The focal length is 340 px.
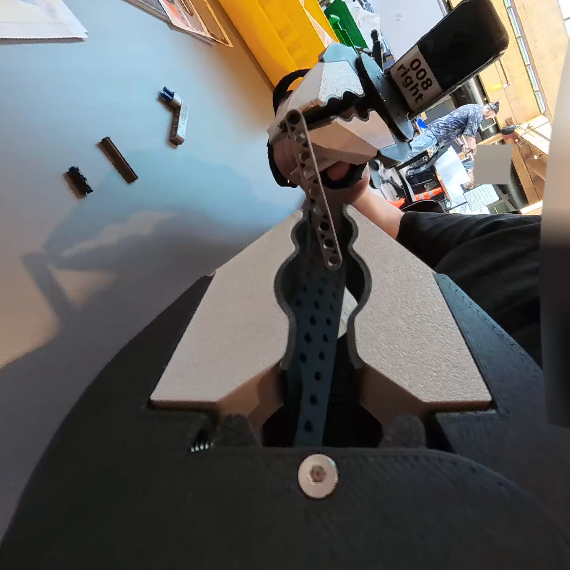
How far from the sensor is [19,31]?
0.669 feet

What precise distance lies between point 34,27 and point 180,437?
10.86 inches

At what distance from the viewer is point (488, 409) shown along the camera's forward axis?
6.2 cm

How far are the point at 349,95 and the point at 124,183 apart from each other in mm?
157

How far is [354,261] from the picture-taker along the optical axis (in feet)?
0.327

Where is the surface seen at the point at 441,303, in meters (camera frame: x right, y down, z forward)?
(0.040, 0.004, 0.082)

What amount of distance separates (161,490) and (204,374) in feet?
0.073

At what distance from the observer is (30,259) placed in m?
0.176

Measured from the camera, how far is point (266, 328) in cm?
8.2

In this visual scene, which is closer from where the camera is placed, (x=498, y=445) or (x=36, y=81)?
(x=498, y=445)

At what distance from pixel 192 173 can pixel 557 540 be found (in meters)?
0.297

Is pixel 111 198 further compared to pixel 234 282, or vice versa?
pixel 111 198

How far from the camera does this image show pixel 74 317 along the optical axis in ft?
0.600

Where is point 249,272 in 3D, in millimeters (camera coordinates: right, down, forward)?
(-9, -4, 99)

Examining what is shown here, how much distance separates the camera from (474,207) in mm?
3636

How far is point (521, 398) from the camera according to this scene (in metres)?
0.062

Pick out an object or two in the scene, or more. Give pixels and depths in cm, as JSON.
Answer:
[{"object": "grey table", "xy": [13, 121], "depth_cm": 18.7}]

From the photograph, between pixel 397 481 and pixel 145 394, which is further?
pixel 145 394
